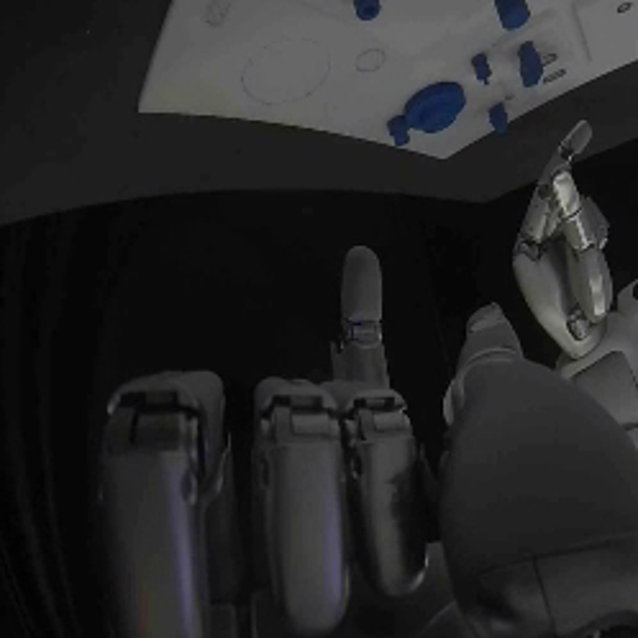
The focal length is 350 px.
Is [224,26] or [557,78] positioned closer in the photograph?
[224,26]

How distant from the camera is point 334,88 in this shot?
0.854ft

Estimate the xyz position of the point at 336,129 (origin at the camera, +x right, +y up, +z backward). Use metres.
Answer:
(0.011, 0.148, -0.321)

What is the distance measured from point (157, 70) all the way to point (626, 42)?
0.39 meters

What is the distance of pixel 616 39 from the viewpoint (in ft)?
0.65

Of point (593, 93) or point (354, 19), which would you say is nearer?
point (354, 19)

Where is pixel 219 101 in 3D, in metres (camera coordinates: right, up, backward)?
(-0.080, 0.126, -0.238)

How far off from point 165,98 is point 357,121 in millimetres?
178

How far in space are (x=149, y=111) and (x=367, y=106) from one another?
18.3 centimetres

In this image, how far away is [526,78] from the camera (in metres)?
0.22

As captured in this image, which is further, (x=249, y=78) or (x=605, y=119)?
(x=605, y=119)

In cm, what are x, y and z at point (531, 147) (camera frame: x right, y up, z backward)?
(33.7, 24.1, -46.9)

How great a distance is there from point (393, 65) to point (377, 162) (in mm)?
186

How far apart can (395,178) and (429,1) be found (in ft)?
1.07

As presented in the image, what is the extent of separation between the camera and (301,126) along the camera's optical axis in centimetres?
30.3

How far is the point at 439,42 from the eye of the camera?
222 millimetres

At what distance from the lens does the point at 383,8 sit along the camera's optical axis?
0.17 metres

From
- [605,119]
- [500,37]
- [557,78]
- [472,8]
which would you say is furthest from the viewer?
[605,119]

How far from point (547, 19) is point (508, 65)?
0.220 ft

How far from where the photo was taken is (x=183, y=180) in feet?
1.08

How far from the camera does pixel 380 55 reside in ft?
0.76

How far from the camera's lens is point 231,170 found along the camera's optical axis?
0.35m

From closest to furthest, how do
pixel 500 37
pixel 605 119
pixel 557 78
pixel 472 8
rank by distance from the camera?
pixel 472 8, pixel 500 37, pixel 557 78, pixel 605 119
